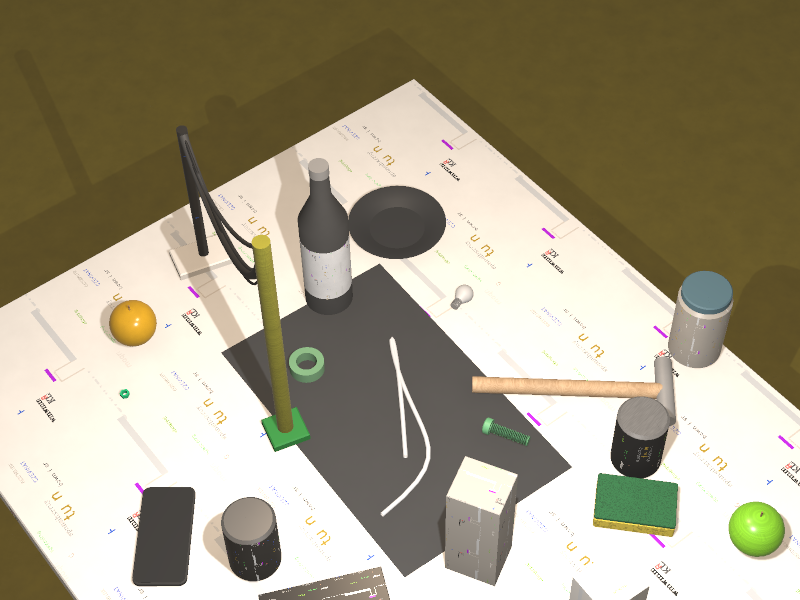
The bottle located at 324,245 appears at a camera distance of 7.4 ft.
Seen from the camera, the spot at 443,211 lies at a depth of 8.2 ft.
The depth of the spot at 509,369 is 7.6 ft.
Of the two, the spot at 702,59 and the spot at 684,337, the one nearest the camera is the spot at 684,337.
Judging by eye, the spot at 761,553 is 6.8 ft from the camera.
The bolt located at 504,432 is at a depth of 7.3 ft.
Taking depth into account, the bottle located at 324,245 and the bolt located at 504,432 are 1.3 ft apart.
